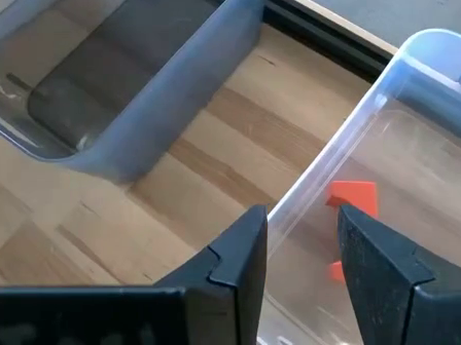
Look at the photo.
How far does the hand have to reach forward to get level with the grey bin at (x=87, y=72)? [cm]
18.5 cm.

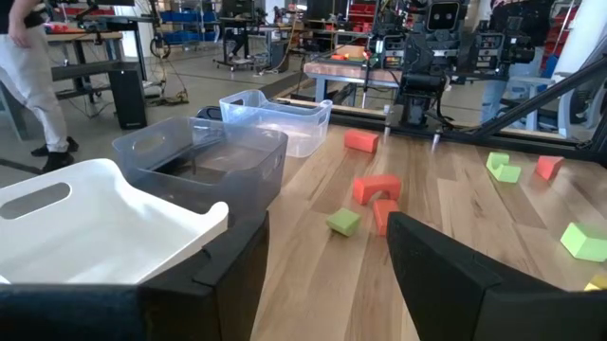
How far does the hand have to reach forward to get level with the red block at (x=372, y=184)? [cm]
30.2 cm.

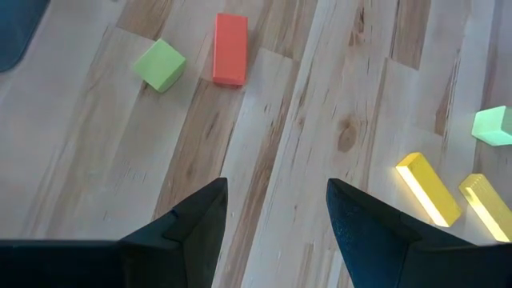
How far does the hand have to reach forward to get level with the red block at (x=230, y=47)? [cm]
15.1 cm.

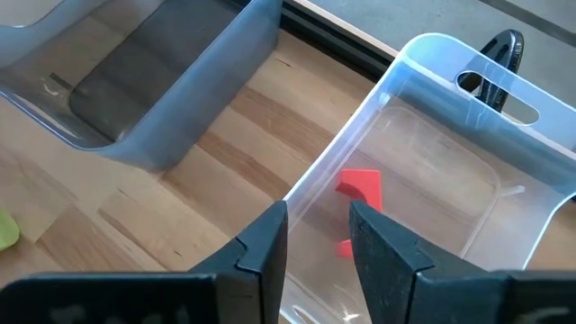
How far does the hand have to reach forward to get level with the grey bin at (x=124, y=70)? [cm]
18.4 cm.

